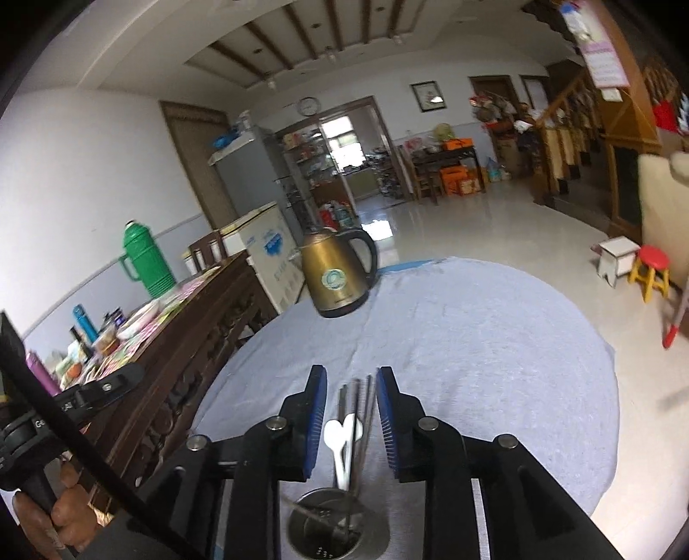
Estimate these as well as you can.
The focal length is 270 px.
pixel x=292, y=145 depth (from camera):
390.4cm
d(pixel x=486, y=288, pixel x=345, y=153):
459.6cm
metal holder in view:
Yes
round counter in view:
Yes
